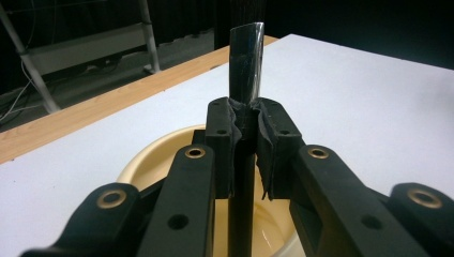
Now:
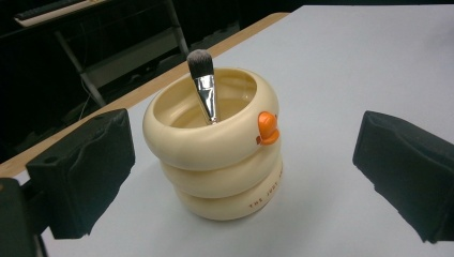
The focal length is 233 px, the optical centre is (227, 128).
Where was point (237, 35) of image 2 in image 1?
[219, 52]
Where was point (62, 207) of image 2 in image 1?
on the gripper
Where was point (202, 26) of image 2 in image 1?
[174, 27]
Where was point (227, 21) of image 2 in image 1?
[200, 28]
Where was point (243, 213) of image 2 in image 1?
out of view
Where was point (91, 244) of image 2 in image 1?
out of view
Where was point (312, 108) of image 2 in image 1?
hidden
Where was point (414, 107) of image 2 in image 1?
[427, 183]
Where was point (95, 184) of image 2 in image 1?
on the gripper
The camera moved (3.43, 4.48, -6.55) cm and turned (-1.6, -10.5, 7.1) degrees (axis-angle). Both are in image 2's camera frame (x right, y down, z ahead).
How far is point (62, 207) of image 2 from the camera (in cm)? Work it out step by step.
Same point in image 1: it moves with the camera, so can't triangulate
Depth ≈ 6.1 cm
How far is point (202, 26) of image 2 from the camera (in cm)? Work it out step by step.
Same point in image 1: (174, 27)
Lens distortion: small
Without the rotation = (174, 27) rotated by (1.6, 10.5, -7.1) degrees = (205, 27)
Disparity in x = 205 - 202 = 3 px, too small to triangulate
Depth ≈ 253.4 cm
